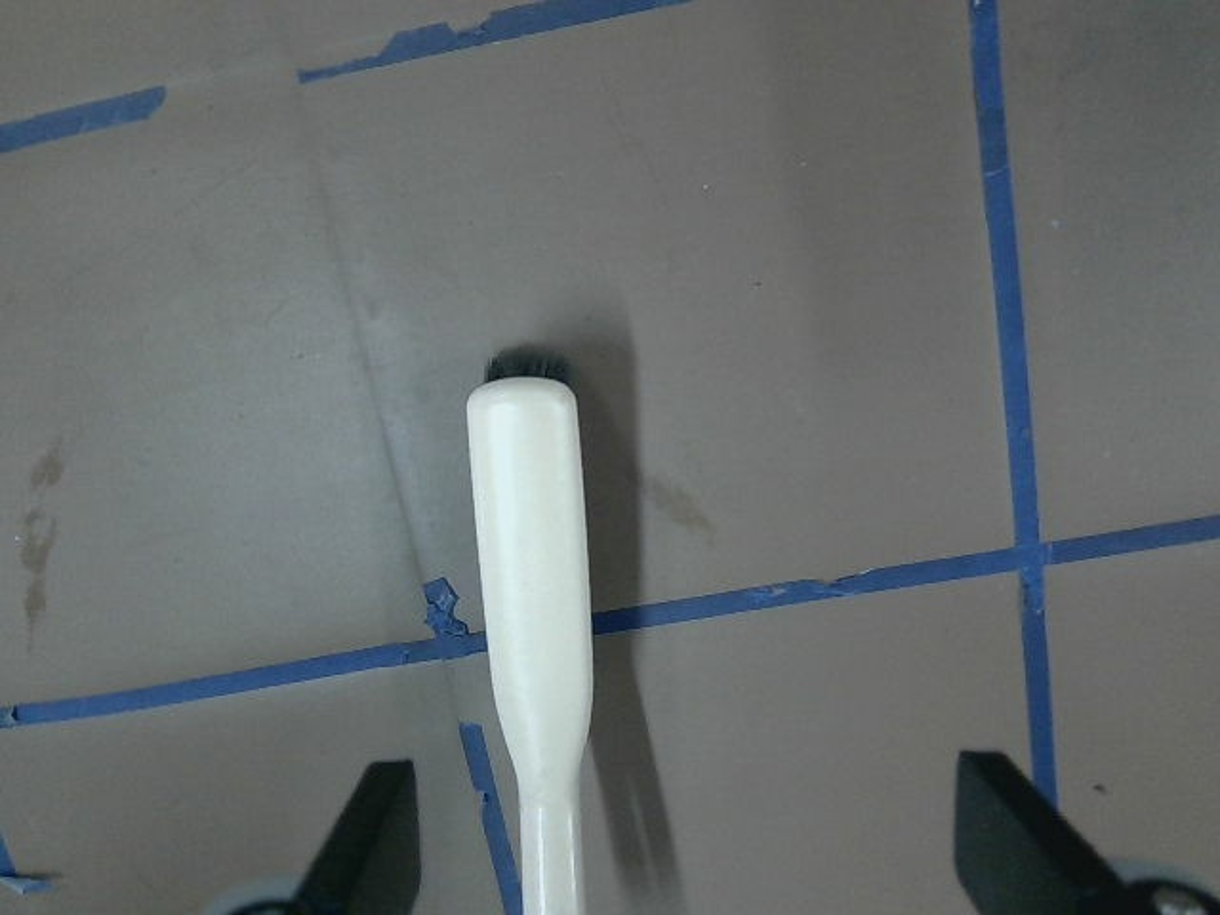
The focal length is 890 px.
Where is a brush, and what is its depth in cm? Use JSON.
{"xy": [523, 429], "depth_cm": 29.7}
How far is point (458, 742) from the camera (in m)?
0.385
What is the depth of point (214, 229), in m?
0.340
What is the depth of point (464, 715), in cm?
38.2
